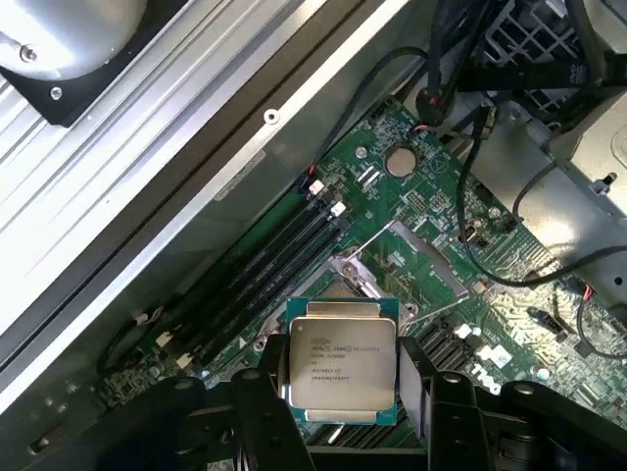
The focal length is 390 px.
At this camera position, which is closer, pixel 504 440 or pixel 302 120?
pixel 504 440

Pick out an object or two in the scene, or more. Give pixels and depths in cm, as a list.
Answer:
- cpu [341, 361]: 13.5 cm

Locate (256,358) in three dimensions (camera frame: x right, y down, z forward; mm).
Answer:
(-41, 85, 275)

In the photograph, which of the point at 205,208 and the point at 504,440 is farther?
the point at 205,208

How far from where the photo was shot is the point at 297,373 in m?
0.136

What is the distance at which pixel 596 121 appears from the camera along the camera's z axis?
0.183 m

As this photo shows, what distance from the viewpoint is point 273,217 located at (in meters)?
0.274

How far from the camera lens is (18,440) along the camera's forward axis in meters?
0.183

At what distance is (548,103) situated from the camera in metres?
0.249

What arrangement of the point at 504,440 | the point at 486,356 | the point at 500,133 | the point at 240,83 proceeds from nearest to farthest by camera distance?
the point at 504,440 < the point at 486,356 < the point at 500,133 < the point at 240,83

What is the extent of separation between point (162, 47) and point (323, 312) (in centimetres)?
26.8

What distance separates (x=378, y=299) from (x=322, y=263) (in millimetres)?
130

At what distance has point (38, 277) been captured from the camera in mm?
308

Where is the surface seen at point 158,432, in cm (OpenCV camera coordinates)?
(-3.4, 4.2, 8.4)

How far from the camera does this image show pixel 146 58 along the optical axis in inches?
11.91

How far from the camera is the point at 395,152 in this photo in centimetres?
26.4

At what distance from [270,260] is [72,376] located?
0.135m

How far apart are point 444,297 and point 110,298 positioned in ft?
0.702
